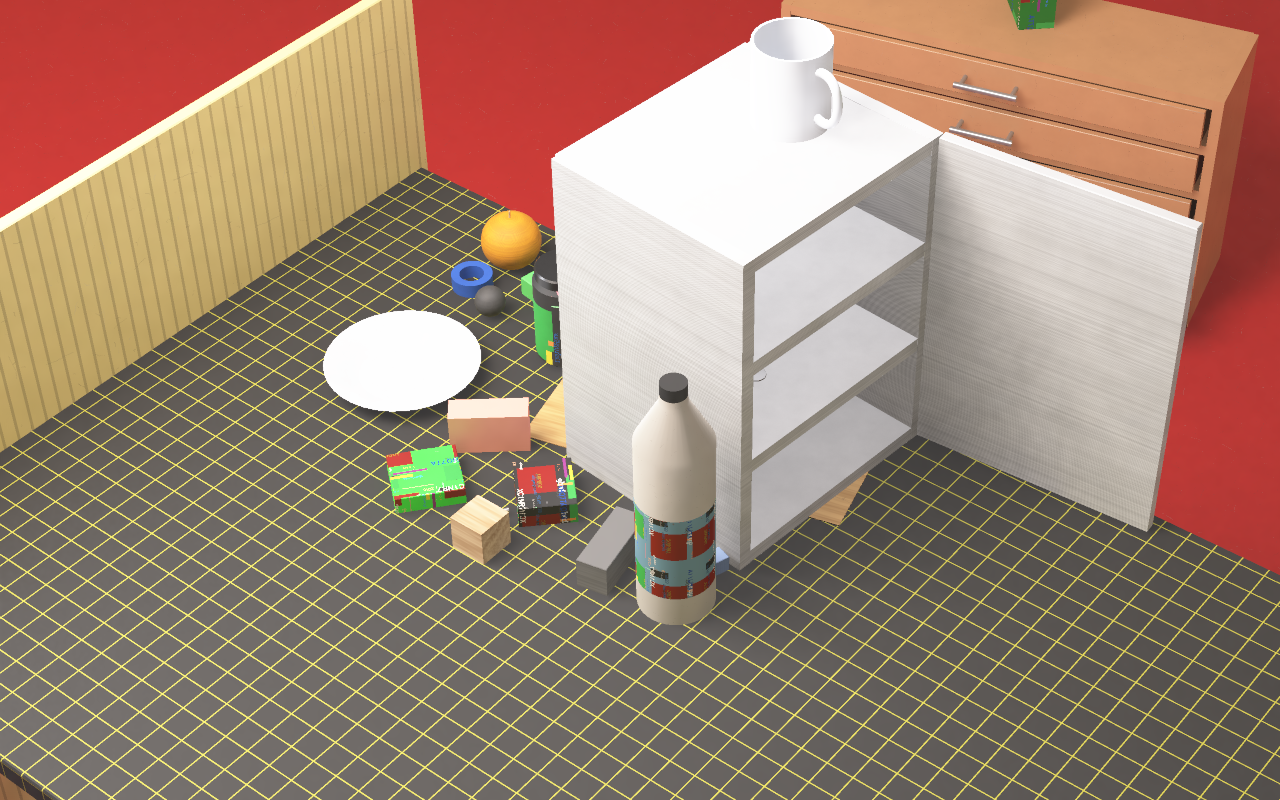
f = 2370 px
Looking at this photo, what's the depth of the box at (545,492)? (in m)
=> 2.71 m
camera to the ball at (490,301) distance pls
(in m)
=> 2.98 m
i need the depth for the plate at (402,360)
(in m)
=> 2.94 m
Give the depth of the block at (608,553) relative to the camera. (in m)
=> 2.62 m
Does the point at (520,467) sit beyond the 2 m mark from the camera?
=> Yes
What is the depth value of the point at (586,566)? (in m)
=> 2.61 m
the depth at the point at (475,306)? (in m)
=> 2.99 m
From the camera, how far is the point at (957,350)? (in m)
=> 2.70 m
